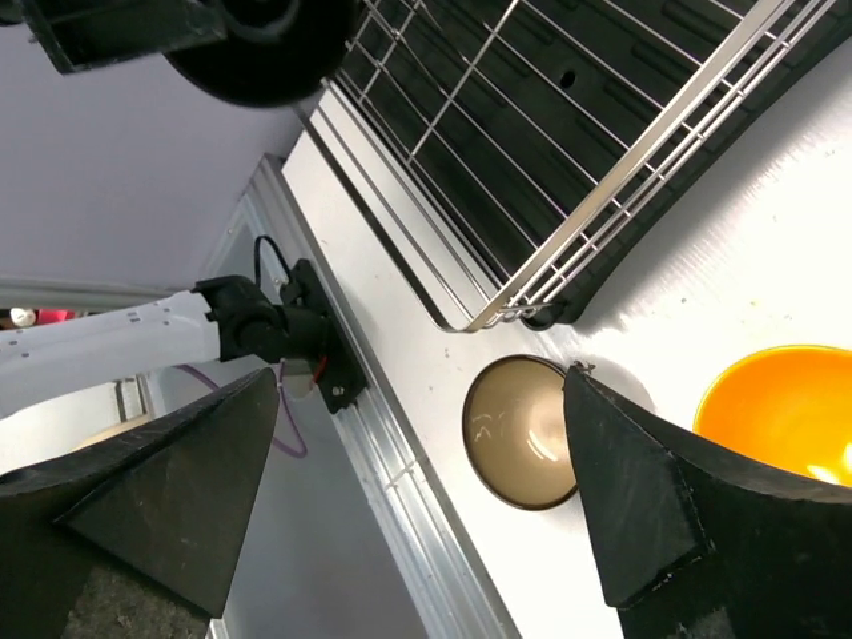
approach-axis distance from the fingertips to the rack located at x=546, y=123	30.7 centimeters
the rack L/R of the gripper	right
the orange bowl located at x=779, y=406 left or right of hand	right
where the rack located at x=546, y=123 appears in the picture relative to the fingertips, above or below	above
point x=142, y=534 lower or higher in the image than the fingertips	lower
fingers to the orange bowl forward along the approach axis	7.4 centimeters
